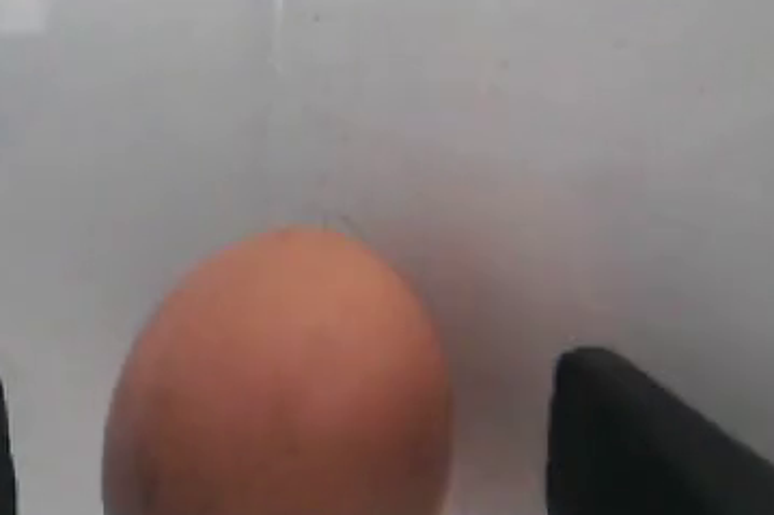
Could you estimate how far the egg near (279, 427) is from the fingertips of the gripper, in mm? Number only.
=> 9
